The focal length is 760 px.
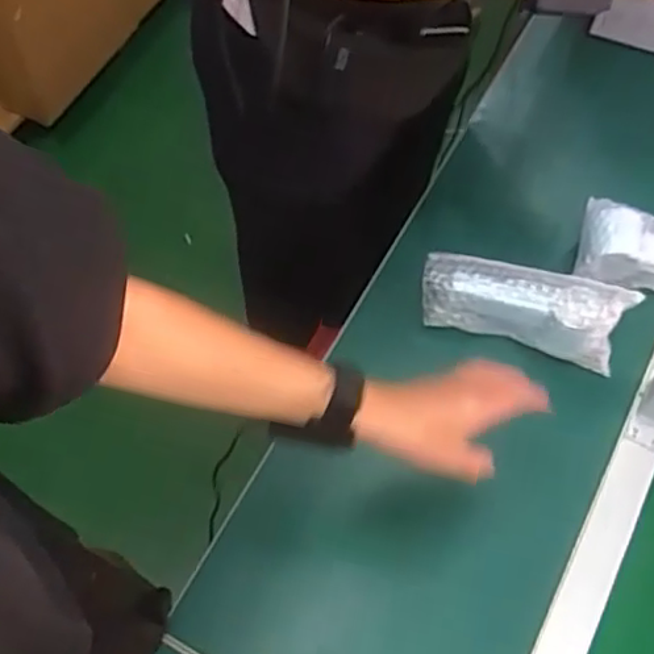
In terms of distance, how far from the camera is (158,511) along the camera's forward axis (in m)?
0.772

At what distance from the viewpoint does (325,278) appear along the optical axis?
3.615 feet

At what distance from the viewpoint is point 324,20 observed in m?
0.764

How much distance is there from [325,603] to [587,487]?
0.924ft

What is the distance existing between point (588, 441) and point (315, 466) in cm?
27.6

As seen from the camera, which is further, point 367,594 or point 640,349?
point 640,349

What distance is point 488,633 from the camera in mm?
723

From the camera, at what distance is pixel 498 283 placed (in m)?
0.802

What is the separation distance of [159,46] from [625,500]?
1583mm

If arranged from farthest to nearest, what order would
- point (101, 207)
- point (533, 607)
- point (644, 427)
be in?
point (644, 427) → point (533, 607) → point (101, 207)

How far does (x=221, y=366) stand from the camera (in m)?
0.507

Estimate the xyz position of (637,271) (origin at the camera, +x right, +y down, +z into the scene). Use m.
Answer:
(0.325, -0.056, 0.836)

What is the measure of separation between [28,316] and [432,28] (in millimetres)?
532

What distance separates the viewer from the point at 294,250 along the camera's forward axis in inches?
42.98

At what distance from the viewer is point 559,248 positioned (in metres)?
1.000

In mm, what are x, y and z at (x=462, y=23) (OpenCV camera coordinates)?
(126, -286, 752)

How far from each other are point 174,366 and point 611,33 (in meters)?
0.832

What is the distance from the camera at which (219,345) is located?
0.505m

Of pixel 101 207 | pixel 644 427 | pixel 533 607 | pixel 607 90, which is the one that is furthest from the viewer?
pixel 607 90

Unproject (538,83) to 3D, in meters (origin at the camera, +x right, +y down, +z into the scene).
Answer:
(0.271, -0.313, 1.031)

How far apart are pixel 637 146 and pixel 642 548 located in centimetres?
52.7

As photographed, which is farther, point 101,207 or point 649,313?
point 649,313

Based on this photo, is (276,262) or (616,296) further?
(276,262)
